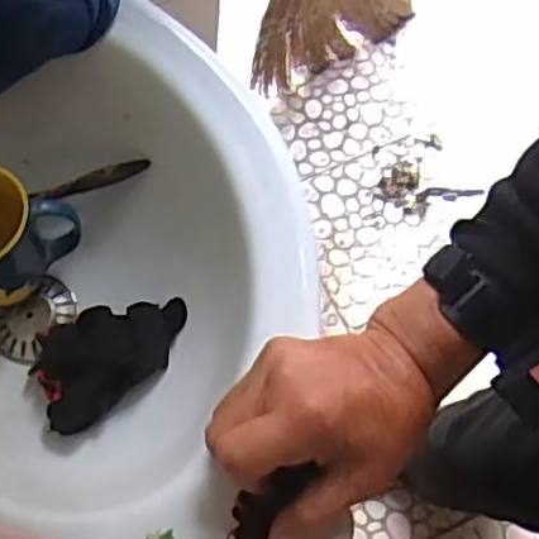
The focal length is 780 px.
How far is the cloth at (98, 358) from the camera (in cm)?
60.6
